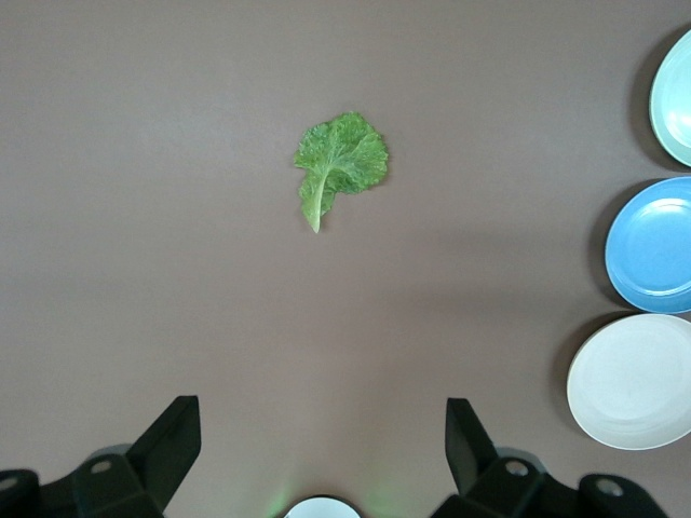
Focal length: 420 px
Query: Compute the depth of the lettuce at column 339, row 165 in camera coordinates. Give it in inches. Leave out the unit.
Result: 23.2
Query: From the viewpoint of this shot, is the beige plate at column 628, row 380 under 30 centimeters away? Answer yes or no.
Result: no
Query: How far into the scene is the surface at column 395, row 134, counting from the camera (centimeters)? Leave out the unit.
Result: 59.7
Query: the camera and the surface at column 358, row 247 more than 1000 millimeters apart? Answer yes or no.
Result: no
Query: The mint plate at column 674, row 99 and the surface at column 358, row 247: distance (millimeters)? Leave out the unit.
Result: 473
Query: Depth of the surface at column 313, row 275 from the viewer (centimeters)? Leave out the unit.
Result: 64.4
